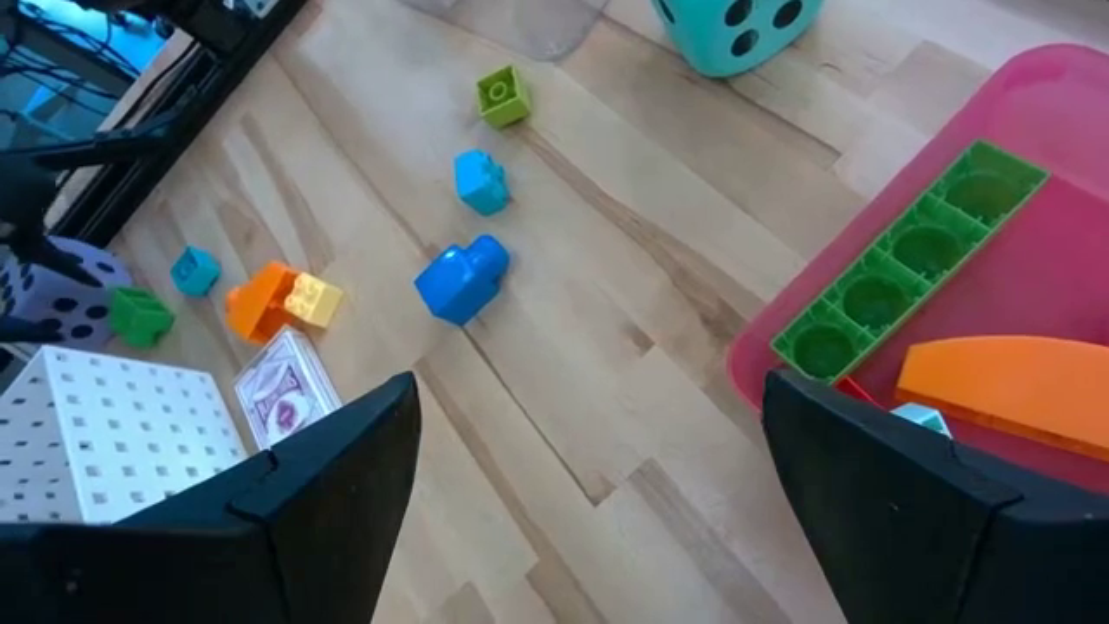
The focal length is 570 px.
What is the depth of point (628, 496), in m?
0.305
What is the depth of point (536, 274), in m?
0.368
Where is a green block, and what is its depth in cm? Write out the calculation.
Pixel: (960, 210)
Edges: (881, 232), (937, 290)
Size in the image = √((937 − 881)² + (290 − 232)²) = 81 px
Actual size ≈ 3.4 cm
Distance from the camera = focal length × actual size / size in the image = 570 × 3.4 / 81 = 23.9 cm
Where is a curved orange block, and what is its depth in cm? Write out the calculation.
Pixel: (1023, 383)
Edges: (1000, 430), (1025, 336)
Size in the image = √((1025 − 1000)² + (430 − 336)²) = 97 px
Actual size ≈ 3.9 cm
Distance from the camera = focal length × actual size / size in the image = 570 × 3.9 / 97 = 22.9 cm
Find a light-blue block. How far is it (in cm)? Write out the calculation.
Pixel: (479, 174)
Edges: (473, 151), (488, 216)
Size in the image = √((488 − 473)² + (216 − 151)²) = 67 px
Actual size ≈ 4.3 cm
Distance from the camera = focal length × actual size / size in the image = 570 × 4.3 / 67 = 36.6 cm
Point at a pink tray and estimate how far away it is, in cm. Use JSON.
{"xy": [1030, 288], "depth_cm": 25.2}
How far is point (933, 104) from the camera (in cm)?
29.0
